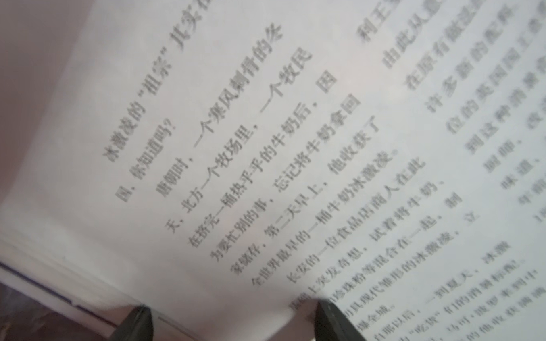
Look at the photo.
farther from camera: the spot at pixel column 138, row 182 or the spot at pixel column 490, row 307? spot at pixel column 490, row 307
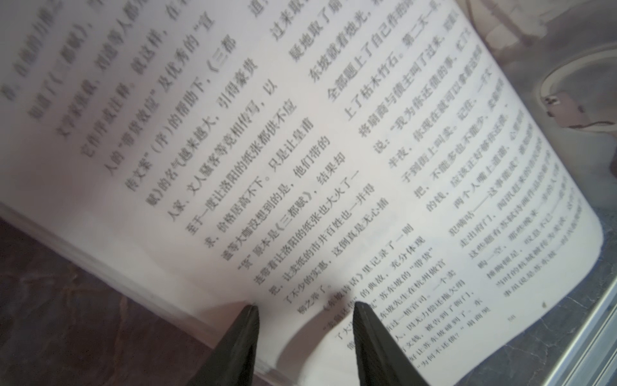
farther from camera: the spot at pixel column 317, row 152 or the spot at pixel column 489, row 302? spot at pixel column 489, row 302
